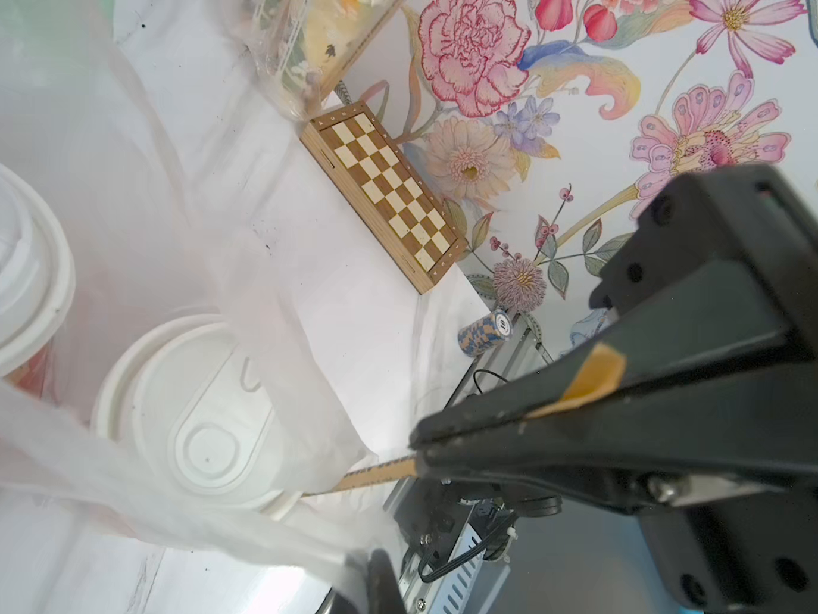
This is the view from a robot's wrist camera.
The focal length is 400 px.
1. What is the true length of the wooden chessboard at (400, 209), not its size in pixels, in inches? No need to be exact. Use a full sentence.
The actual length of the wooden chessboard at (400, 209) is close to 9 in.
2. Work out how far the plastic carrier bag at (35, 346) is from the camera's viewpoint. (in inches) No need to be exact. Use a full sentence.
The estimated depth of the plastic carrier bag at (35, 346) from the camera is 5 in.
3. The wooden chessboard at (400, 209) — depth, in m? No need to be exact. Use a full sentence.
The distance from the camera to the wooden chessboard at (400, 209) is 0.52 m.
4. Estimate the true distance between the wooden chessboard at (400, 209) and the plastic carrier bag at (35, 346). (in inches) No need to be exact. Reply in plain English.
Straight-line distance, the wooden chessboard at (400, 209) to the plastic carrier bag at (35, 346): 18 in.
